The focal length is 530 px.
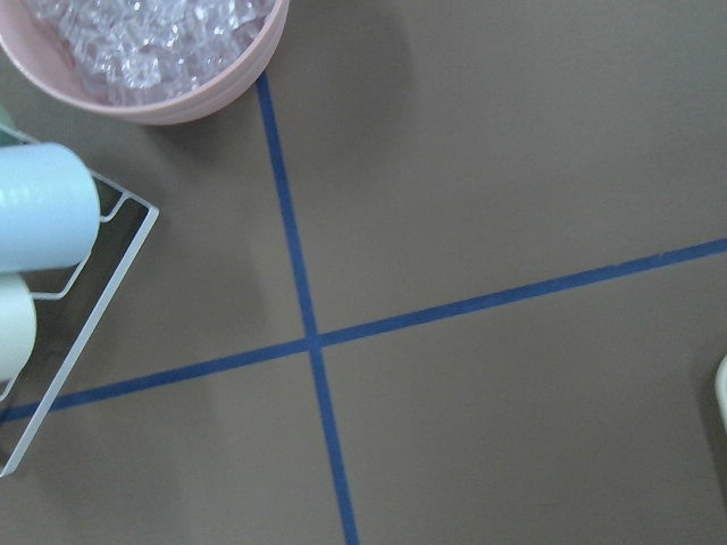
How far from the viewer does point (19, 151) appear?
0.295 metres

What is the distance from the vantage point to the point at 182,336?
1.336 feet

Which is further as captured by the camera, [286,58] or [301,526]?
[286,58]

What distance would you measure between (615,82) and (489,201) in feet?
0.443

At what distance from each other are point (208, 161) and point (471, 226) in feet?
0.697

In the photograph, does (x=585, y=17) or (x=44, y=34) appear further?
(x=585, y=17)

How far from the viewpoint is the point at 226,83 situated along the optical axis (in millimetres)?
348

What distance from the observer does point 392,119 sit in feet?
1.353

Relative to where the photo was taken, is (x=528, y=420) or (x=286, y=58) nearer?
(x=528, y=420)

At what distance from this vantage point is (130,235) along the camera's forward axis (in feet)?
1.355

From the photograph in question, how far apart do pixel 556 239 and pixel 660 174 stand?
0.094 metres

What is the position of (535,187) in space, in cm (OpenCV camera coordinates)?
(13.2, -6.7, 40.5)

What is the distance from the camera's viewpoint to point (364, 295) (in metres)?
0.404

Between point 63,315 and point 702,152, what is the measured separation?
0.509m

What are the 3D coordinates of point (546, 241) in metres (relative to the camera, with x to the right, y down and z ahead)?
(0.140, -0.026, 0.401)

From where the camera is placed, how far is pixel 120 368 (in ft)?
1.336

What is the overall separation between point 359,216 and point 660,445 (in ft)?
0.922

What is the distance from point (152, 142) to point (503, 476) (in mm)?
373

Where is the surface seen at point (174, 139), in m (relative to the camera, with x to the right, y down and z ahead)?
(-0.150, -0.108, 0.418)

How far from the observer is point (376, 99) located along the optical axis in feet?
1.358

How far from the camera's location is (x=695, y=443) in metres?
0.386
